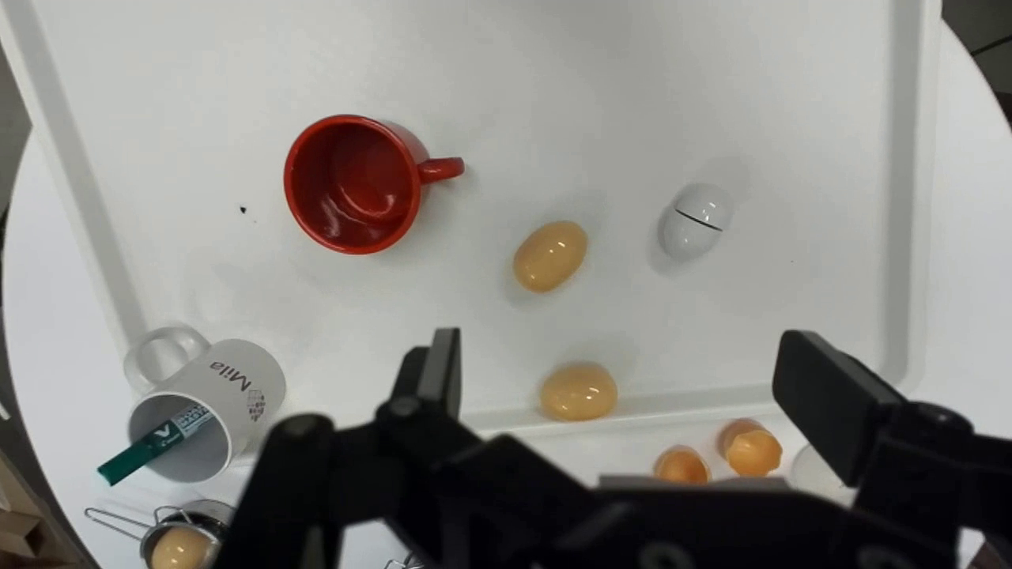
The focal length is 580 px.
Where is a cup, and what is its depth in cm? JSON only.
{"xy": [230, 378], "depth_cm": 46.9}
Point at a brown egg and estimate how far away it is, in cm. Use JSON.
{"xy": [578, 390], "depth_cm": 47.6}
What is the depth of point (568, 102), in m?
0.436
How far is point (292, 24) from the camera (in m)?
0.432
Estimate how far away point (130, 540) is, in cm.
58.8
